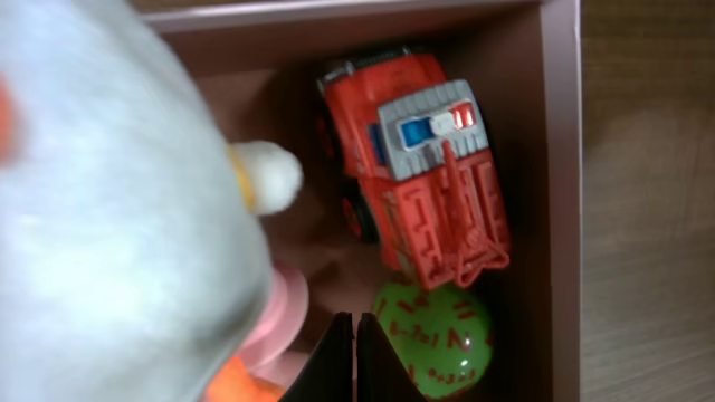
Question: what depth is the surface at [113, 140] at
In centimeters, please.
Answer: 6.5

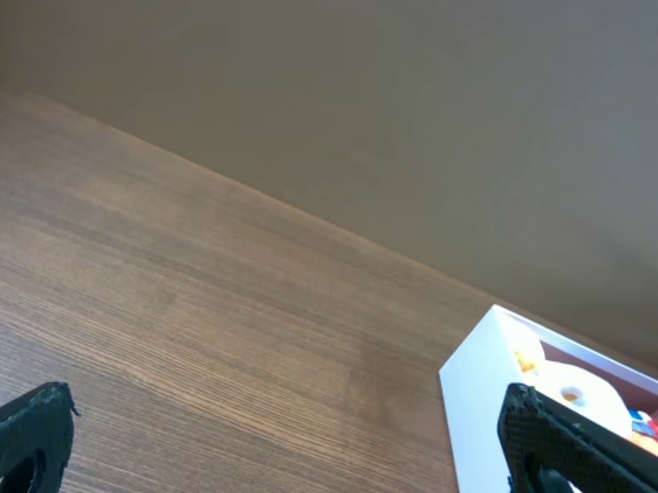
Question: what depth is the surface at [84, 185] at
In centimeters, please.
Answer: 43.5

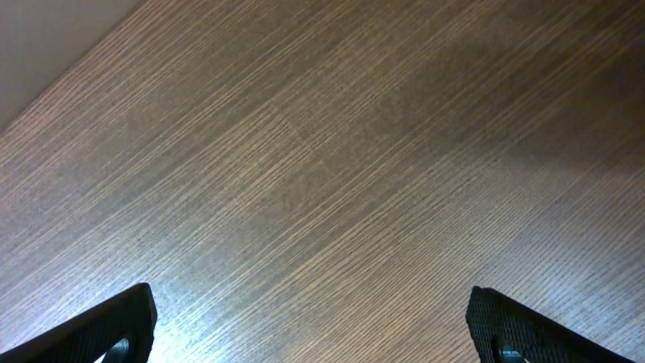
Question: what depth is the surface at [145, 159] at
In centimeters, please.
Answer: 26.4

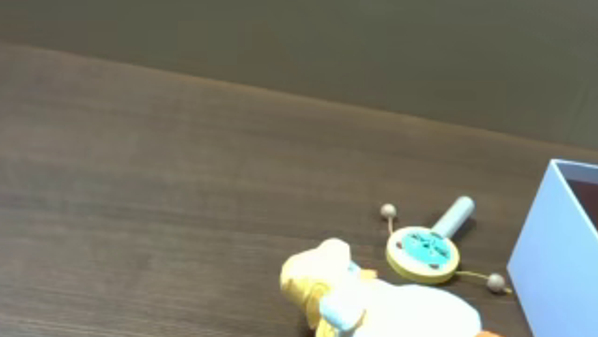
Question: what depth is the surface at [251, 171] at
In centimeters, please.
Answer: 47.9

